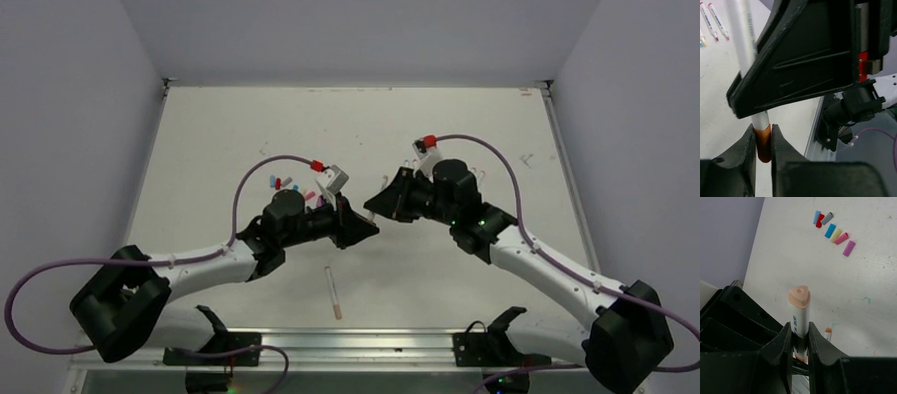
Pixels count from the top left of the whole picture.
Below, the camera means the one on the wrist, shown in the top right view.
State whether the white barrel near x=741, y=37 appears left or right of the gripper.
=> left
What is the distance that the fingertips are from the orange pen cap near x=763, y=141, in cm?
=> roughly 3.2cm
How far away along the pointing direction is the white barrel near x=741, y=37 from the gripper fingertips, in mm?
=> roughly 6mm
